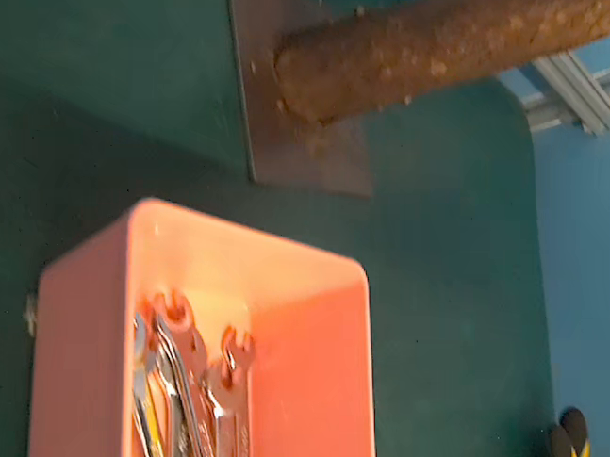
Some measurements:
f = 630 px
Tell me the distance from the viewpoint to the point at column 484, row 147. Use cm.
Roughly 69.1 centimeters.

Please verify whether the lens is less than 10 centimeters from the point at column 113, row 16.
no

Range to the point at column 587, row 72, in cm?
Looks like 72.7 centimeters.

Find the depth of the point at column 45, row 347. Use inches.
10.6 inches or so.

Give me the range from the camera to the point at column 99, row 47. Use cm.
That's 32.8 centimeters.

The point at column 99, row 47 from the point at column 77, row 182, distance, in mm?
About 70 millimeters, straight-line.

